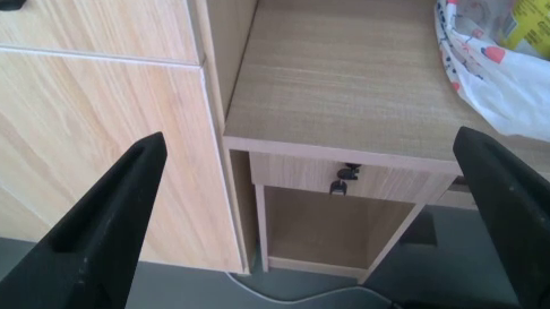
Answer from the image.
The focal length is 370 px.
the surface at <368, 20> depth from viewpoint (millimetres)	603
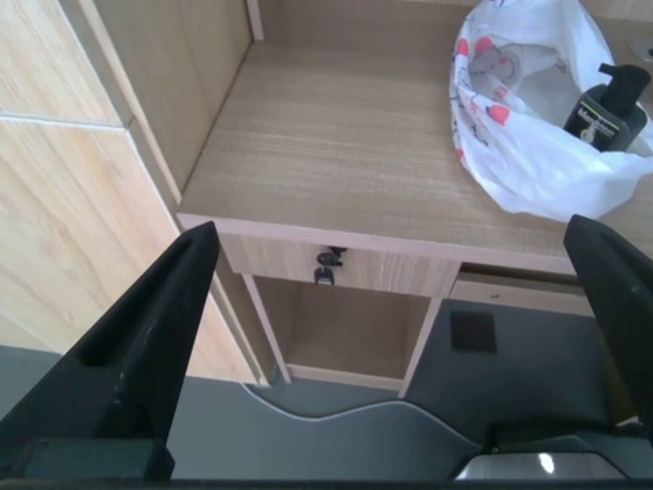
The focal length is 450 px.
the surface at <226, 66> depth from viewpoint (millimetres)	579
